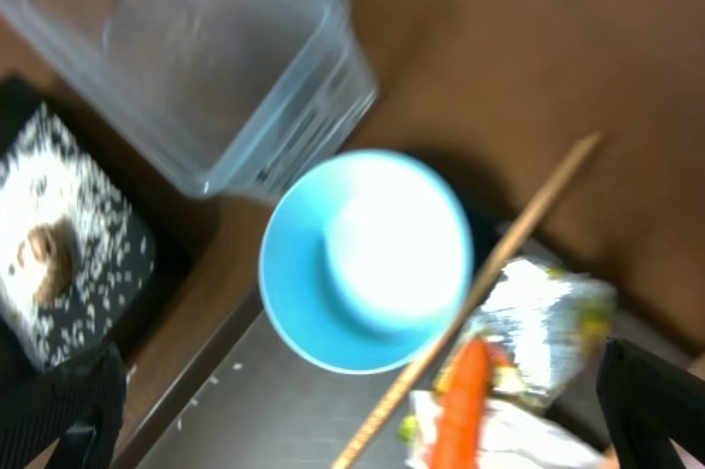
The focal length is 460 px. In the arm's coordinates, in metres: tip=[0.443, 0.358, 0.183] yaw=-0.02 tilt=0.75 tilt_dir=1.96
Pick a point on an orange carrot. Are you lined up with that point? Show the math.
Orange carrot: pixel (464, 396)
Going straight down, the gripper lands at: (472, 348)
Gap right in the image ~ -0.005 m
Gap up in the image ~ -0.024 m
Image right, in the arm's axes = (cos(yaw), sin(yaw)) = (cos(-0.02), sin(-0.02)) = (1.000, -0.020)
Image up, in the arm's axes = (-sin(yaw), cos(yaw)) = (0.020, 1.000)
Move = gap right * image right + gap up * image up = -0.005 * (1.000, -0.020) + (-0.024) * (0.020, 1.000) = (-0.005, -0.024) m
New position = tip + move = (0.443, 0.358) + (-0.005, -0.024) = (0.438, 0.334) m
Length of the move = sqrt((-0.005)**2 + (-0.024)**2) = 0.025 m
Lined up (within 0.02 m)? 0.025 >= 0.02, so no
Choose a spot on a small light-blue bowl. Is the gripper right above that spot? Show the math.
Small light-blue bowl: pixel (366, 243)
Going straight down, the gripper lands at: (472, 348)
Gap right in the image ~ -0.066 m
Gap up in the image ~ 0.064 m
Image right, in the arm's axes = (cos(yaw), sin(yaw)) = (cos(-0.02), sin(-0.02)) = (1.000, -0.020)
Image up, in the arm's axes = (-sin(yaw), cos(yaw)) = (0.020, 1.000)
Move = gap right * image right + gap up * image up = -0.066 * (1.000, -0.020) + 0.064 * (0.020, 1.000) = (-0.065, 0.065) m
New position = tip + move = (0.443, 0.358) + (-0.065, 0.065) = (0.378, 0.423) m
Length of the move = sqrt((-0.065)**2 + 0.065**2) = 0.092 m
Lined up (within 0.02 m)? 0.092 >= 0.02, so no
